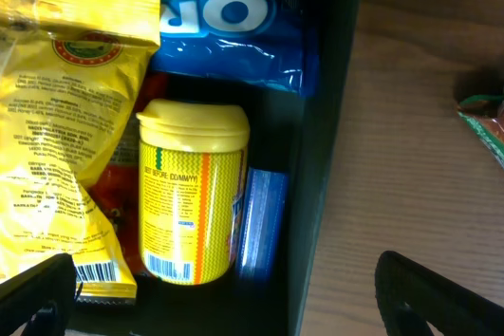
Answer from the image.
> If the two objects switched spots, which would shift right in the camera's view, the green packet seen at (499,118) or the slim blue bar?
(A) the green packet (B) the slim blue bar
B
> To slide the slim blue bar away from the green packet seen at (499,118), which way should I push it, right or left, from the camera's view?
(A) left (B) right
A
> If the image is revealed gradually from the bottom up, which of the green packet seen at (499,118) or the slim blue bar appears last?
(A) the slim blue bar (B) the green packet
B
